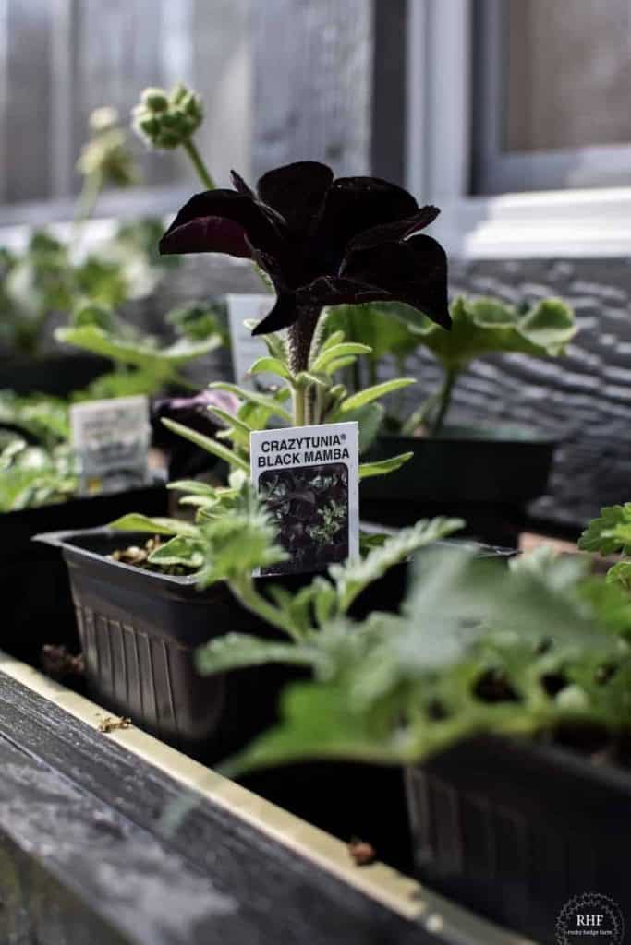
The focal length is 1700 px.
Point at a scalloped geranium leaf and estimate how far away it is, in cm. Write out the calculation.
Location: (499, 331)
Edges: (419, 338), (575, 324)
Size in pixels = √((575 − 419)² + (338 − 324)²) = 157 px
Physical size ≈ 5.7 cm
Distance from the camera = focal length × physical size / size in pixels = 1700 × 5.7 / 157 = 61.7 cm
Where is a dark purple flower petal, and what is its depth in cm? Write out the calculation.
Location: (222, 226)
Edges: (169, 227), (276, 226)
Size in pixels = √((276 − 169)² + (227 − 226)²) = 107 px
Physical size ≈ 2.9 cm
Distance from the camera = focal length × physical size / size in pixels = 1700 × 2.9 / 107 = 46.1 cm
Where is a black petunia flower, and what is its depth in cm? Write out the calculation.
Location: (321, 240)
Edges: (180, 214), (443, 266)
Size in pixels = √((443 − 180)² + (266 − 214)²) = 268 px
Physical size ≈ 7.4 cm
Distance from the camera = focal length × physical size / size in pixels = 1700 × 7.4 / 268 = 46.9 cm
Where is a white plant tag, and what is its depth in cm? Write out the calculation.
Location: (310, 491)
Edges: (301, 427), (320, 568)
Size in pixels = √((320 − 301)² + (568 − 427)²) = 142 px
Physical size ≈ 3.9 cm
Distance from the camera = focal length × physical size / size in pixels = 1700 × 3.9 / 142 = 46.7 cm
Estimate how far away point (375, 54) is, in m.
0.78
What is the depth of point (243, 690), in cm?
46.4
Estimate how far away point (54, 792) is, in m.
0.42
